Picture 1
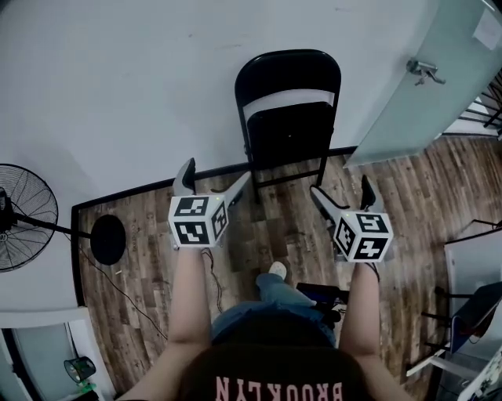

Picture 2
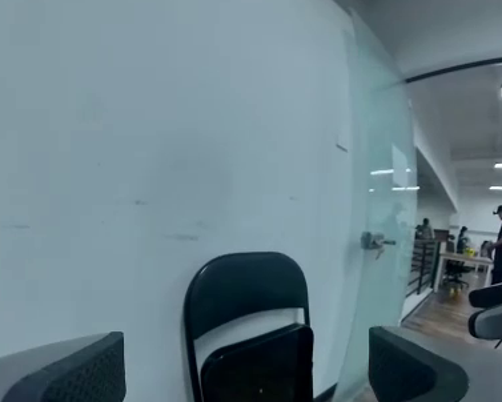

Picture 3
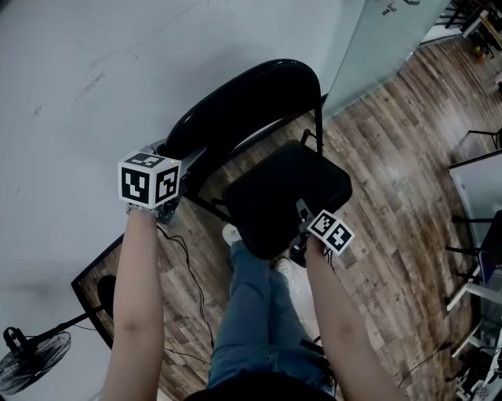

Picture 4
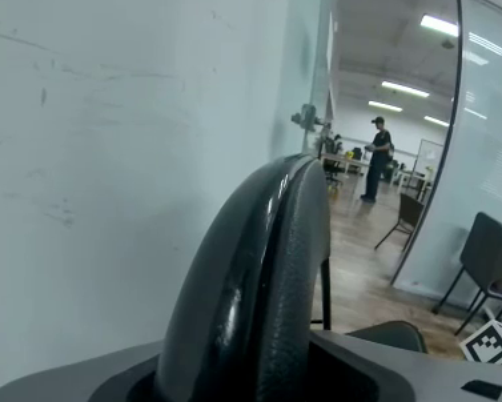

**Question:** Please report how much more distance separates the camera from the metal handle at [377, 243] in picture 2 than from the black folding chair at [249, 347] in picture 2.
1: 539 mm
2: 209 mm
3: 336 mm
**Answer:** 3

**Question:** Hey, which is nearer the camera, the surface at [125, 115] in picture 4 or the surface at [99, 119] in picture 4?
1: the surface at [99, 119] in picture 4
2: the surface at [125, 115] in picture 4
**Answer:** 1

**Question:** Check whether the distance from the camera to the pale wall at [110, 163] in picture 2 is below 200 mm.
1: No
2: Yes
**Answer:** 1

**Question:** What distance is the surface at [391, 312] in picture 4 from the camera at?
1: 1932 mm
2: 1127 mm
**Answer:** 2

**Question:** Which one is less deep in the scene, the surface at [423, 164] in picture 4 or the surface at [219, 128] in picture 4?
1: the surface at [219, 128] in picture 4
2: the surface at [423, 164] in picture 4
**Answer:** 1

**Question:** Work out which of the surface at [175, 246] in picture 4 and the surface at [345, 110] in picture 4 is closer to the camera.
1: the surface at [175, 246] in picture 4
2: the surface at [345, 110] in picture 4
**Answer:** 1

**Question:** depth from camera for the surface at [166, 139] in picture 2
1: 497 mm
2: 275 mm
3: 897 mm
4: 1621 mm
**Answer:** 1

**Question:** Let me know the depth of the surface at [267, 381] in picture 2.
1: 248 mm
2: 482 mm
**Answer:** 2

